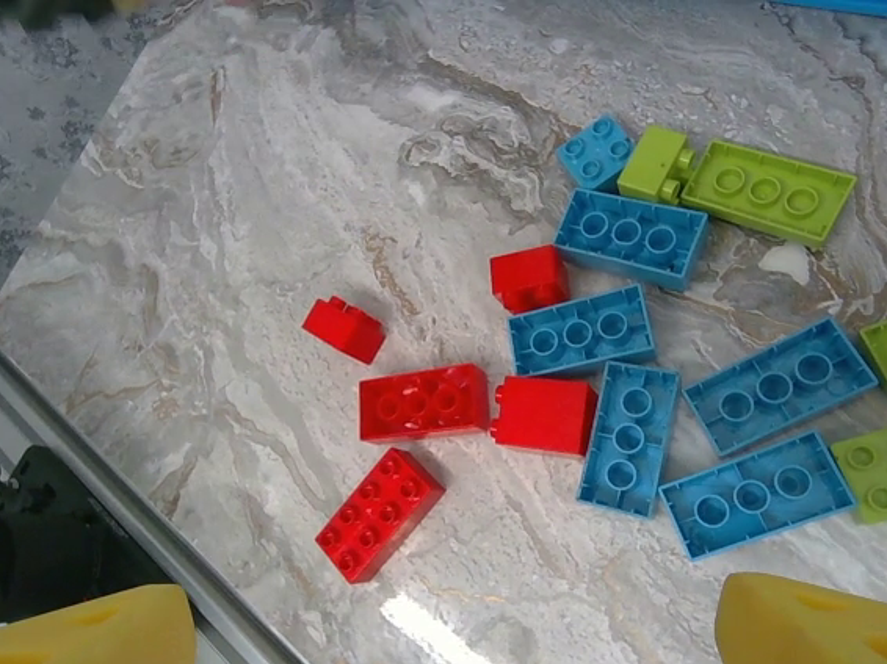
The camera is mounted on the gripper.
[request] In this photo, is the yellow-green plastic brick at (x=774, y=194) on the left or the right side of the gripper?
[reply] right
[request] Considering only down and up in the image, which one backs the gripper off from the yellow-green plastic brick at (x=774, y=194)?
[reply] down
